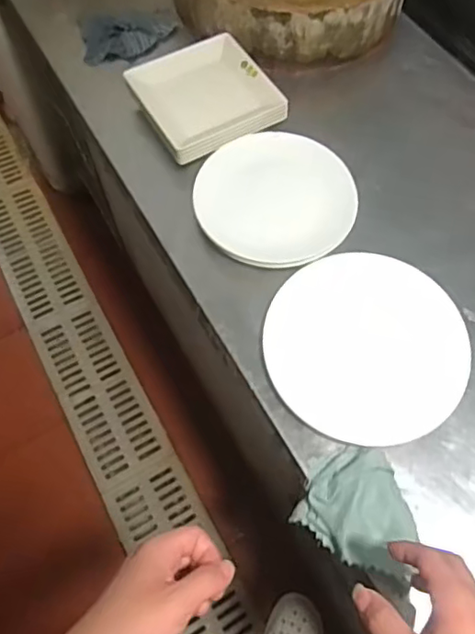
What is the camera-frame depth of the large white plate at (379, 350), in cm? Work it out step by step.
Edge pixels: (262, 350), (471, 350)
Actual size across the line of sight ≈ 26.2 cm
Size in the image = 471 − 262 = 209 px
Focal length ≈ 580 px
Distance from the camera = focal length × actual size / size in the image = 580 × 26.2 / 209 = 72.7 cm
